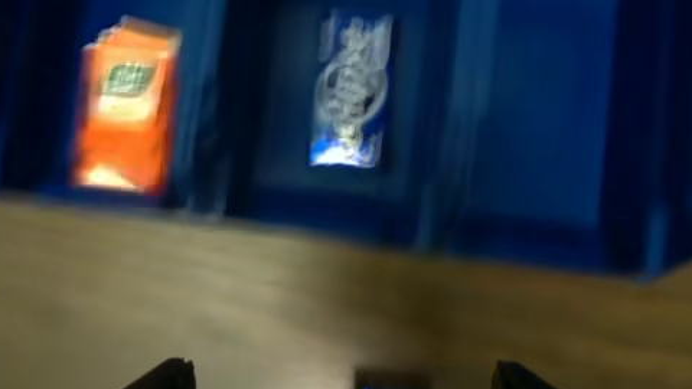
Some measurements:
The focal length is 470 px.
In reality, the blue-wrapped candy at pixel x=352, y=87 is 1.3 inches wide.
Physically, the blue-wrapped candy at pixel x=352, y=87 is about 2.9 inches in length.
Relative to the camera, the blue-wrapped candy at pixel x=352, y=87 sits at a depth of 8.7 inches.
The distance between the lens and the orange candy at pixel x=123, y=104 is 7.8 inches.
